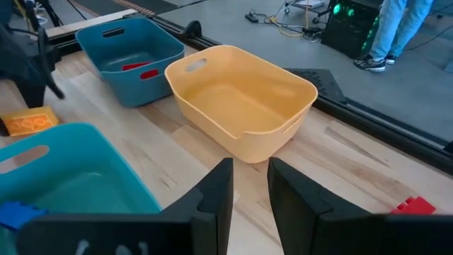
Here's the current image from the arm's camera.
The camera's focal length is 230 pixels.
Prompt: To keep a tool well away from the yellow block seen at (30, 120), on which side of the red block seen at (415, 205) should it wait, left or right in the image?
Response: right

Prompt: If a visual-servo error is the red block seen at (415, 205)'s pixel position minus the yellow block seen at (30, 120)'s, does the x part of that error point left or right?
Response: right

